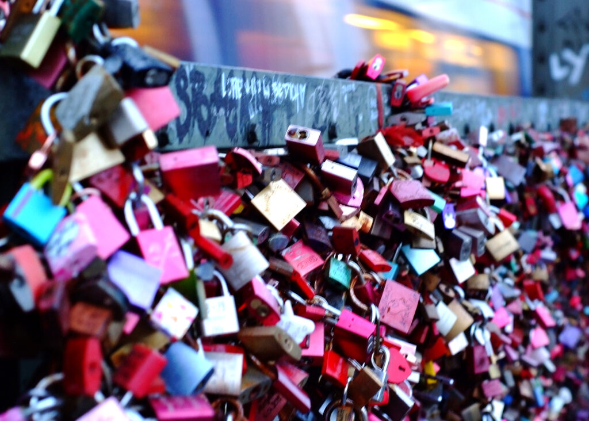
How far does the purple padlock at pixel (135, 278) lie from the point of view of this shot in millimetres?
=> 597mm.
hey which is further back, the silver padlock at pixel (220, 313) or the engraved padlock at pixel (71, 247)
=> The silver padlock.
please estimate depth for the padlock at pixel (157, 242)
I need it in millimetres.
=> 622mm.
